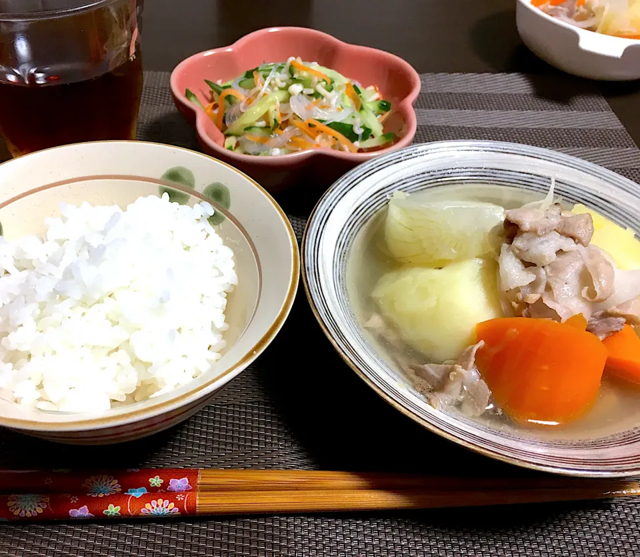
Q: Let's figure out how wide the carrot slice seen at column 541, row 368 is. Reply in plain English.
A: Close to 4.1cm.
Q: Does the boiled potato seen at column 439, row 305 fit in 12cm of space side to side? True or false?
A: True
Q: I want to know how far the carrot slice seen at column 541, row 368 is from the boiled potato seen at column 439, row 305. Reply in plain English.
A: About 4.8cm.
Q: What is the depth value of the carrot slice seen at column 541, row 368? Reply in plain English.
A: 27.4cm from the camera.
